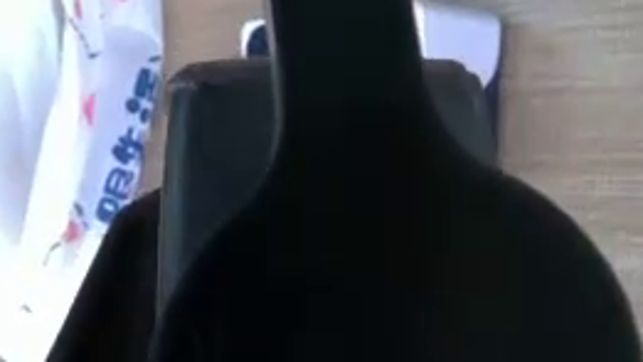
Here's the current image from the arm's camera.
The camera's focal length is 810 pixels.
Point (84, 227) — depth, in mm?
The depth is 433 mm.
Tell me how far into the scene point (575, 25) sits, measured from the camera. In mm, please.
Close to 339 mm.
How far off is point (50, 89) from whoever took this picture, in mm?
The depth is 525 mm.
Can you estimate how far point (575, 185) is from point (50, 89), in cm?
Best guess: 34.4 cm.
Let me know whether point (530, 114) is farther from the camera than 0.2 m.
yes
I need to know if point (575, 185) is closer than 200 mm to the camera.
no
